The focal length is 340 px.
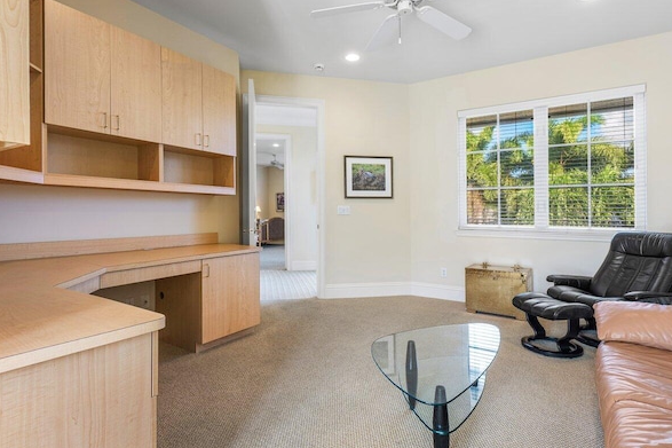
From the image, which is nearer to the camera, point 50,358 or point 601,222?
point 50,358

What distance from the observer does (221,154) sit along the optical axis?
300cm

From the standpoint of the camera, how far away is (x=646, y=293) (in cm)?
241

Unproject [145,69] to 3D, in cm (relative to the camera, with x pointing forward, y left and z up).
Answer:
(244, 136, 111)

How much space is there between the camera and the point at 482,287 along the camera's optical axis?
3.59 metres

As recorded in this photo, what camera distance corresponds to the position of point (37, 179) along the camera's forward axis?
1.87 metres

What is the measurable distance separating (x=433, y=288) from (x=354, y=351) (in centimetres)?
191

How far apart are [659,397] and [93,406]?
5.89 feet

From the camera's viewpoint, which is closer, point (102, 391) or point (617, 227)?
point (102, 391)

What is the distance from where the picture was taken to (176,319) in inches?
107

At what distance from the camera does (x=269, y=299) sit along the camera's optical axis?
4.23 m

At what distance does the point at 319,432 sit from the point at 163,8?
3.18 metres

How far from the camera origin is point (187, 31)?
3.00 metres

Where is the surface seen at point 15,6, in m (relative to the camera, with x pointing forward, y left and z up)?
(0.88, 0.83, 0.56)

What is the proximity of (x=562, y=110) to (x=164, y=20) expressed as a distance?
392 centimetres

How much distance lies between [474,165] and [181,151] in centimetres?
318

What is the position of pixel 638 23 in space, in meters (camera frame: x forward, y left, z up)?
(2.92, -2.60, 1.72)

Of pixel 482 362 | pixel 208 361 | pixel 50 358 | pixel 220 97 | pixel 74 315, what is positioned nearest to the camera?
pixel 50 358

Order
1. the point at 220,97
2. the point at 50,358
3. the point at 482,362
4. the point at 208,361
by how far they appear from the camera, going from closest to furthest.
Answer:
the point at 50,358 < the point at 482,362 < the point at 208,361 < the point at 220,97

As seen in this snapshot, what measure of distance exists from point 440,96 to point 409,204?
53.7 inches

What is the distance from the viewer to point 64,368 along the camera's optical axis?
0.82 meters

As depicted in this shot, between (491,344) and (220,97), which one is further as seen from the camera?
(220,97)

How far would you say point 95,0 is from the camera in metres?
2.43
